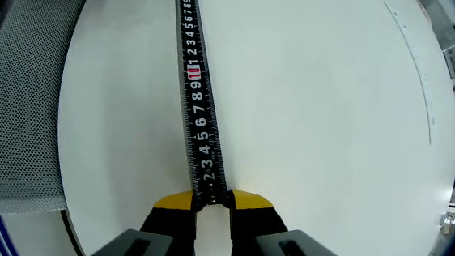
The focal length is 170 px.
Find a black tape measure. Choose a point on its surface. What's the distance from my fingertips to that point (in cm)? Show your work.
Where the fingertips would meet: at (219, 188), depth ~ 12.5 cm
Black tape measure: at (200, 124), depth ~ 12.0 cm
Forward = object depth - fingertip depth = 12.0 - 12.5 = -0.5 cm
Right of the fingertips ~ -1.4 cm
Down from the fingertips ~ -5.2 cm
Straight-line distance = sqrt(forward**2 + right**2 + down**2) = sqrt((-0.5)**2 + (-1.4)**2 + (-5.2)**2) = 5.4 cm
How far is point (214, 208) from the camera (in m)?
0.125
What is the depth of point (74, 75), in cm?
15.8
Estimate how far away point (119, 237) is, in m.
0.049
